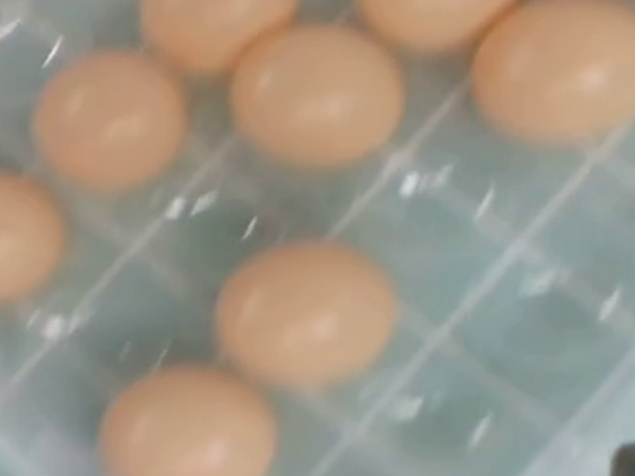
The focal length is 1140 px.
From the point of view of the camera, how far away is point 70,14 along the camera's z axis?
0.408 m

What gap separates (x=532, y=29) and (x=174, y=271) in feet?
0.440

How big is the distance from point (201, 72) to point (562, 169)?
12.0cm

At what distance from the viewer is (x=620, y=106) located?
0.347 m

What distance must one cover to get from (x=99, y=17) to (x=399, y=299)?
0.149m

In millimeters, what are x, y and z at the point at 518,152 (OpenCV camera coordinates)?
(64, -27, 373)

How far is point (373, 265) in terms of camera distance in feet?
1.106

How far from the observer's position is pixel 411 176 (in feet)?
1.225

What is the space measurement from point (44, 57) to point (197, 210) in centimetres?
8.3

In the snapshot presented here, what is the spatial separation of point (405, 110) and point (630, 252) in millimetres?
84

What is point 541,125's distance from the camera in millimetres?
354

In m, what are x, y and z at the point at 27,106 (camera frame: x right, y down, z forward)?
(-0.102, -0.046, 0.400)

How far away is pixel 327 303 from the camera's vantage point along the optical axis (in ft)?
1.083

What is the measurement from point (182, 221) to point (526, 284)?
113mm

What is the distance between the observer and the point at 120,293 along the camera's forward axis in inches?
14.74

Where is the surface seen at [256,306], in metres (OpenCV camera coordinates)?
(-0.018, 0.020, 0.333)

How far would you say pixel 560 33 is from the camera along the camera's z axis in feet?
1.130

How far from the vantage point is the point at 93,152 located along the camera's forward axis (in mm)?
365
